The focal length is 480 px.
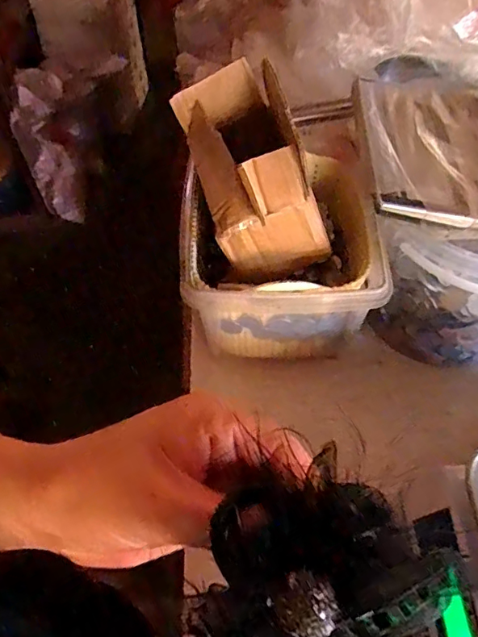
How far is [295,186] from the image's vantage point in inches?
13.63

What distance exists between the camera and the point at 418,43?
0.462 m

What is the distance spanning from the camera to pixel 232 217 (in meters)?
0.359

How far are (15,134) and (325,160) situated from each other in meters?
1.749

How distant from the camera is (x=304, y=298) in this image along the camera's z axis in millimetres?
360

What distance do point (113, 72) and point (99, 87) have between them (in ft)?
0.311

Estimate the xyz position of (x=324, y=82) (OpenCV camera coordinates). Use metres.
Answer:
(0.086, -0.236, 0.483)

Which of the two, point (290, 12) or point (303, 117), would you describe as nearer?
point (303, 117)

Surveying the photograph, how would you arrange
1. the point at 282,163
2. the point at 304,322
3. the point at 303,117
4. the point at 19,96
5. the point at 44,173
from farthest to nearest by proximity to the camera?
1. the point at 44,173
2. the point at 19,96
3. the point at 303,117
4. the point at 304,322
5. the point at 282,163

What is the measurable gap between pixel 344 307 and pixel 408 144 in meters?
0.123

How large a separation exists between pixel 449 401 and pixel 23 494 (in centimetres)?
36.6

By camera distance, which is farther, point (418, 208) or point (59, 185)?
point (59, 185)

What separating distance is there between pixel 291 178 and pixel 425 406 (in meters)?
0.239

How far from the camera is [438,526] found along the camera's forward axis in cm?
30.5

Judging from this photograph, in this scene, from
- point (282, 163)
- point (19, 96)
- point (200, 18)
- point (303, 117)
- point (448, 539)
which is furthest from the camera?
point (19, 96)

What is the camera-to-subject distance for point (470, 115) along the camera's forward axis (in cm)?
36.3

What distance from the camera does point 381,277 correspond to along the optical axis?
14.24 inches

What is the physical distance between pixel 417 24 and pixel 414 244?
225 mm

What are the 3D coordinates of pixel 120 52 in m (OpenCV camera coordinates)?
(-0.505, -1.139, 2.061)

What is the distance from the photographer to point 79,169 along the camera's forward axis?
2.107 m

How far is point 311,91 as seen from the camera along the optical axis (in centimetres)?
49.6

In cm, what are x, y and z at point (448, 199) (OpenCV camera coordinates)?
(13.4, -7.6, 31.0)

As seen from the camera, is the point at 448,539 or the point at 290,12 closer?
the point at 448,539
